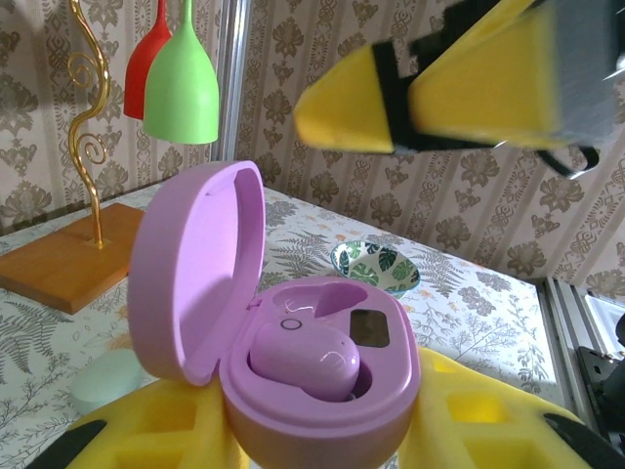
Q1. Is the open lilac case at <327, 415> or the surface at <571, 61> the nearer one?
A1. The open lilac case at <327, 415>.

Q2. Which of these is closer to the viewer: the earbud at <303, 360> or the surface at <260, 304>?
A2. The earbud at <303, 360>.

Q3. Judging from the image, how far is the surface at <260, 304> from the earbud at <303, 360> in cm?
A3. About 2.9 cm.

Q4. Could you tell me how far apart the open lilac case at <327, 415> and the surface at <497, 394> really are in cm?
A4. About 3.2 cm.

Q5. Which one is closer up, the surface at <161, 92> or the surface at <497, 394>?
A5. The surface at <497, 394>.

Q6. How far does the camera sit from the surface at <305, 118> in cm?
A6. About 18.2 cm.

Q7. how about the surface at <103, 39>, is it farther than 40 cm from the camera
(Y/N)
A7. Y.

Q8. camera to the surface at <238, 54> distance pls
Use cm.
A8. About 78.1 cm.

